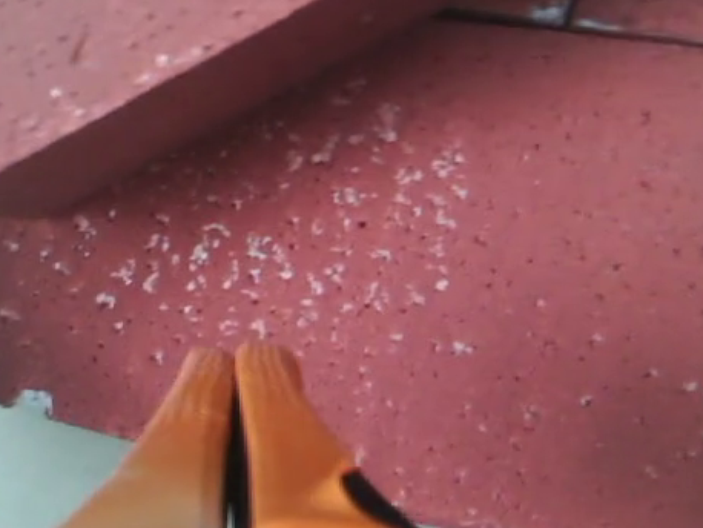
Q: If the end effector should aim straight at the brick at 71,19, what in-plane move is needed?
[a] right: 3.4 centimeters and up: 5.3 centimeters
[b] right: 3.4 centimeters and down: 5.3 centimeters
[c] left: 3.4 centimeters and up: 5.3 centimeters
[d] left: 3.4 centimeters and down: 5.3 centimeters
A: [c]
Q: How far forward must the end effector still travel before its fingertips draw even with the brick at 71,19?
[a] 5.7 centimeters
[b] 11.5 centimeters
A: [a]
